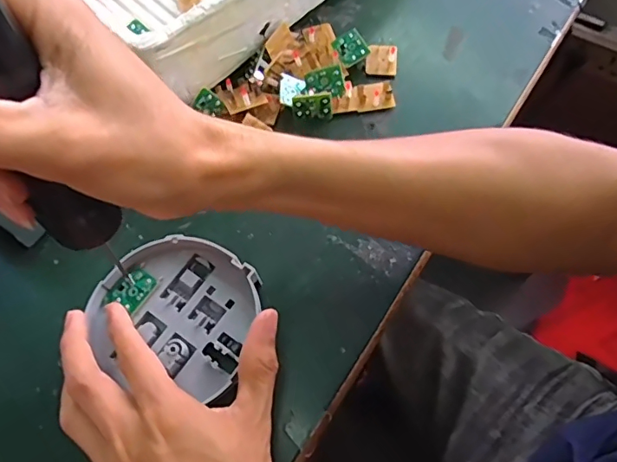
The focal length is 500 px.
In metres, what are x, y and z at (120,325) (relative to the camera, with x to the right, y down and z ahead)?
(-0.109, 0.055, 0.293)

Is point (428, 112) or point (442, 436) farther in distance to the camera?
point (442, 436)

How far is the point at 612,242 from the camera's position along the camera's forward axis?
0.856ft

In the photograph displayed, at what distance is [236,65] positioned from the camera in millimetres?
393

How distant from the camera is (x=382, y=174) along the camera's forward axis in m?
0.23

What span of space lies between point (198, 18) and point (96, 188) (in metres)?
0.19

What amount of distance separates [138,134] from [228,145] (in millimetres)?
40

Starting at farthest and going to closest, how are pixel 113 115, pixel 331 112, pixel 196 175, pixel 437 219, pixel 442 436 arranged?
1. pixel 442 436
2. pixel 331 112
3. pixel 437 219
4. pixel 196 175
5. pixel 113 115

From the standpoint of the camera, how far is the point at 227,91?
389mm

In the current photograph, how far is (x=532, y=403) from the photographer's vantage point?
1.560 ft

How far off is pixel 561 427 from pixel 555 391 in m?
0.04

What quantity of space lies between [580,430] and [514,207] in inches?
12.08

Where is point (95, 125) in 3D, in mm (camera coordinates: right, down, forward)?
(-71, -36, 168)

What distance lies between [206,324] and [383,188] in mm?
144

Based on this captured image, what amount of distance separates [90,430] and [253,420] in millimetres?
83

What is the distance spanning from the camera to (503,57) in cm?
40.7

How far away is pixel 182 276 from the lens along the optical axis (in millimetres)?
320

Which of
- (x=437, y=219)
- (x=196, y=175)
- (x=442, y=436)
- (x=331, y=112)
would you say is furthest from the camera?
(x=442, y=436)

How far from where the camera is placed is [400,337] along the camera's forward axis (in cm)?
54.0

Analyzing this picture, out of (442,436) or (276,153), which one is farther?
(442,436)

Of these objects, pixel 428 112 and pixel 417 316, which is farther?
pixel 417 316

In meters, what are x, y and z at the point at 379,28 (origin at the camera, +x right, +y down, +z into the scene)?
(0.061, -0.174, 0.425)

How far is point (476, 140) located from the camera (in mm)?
257
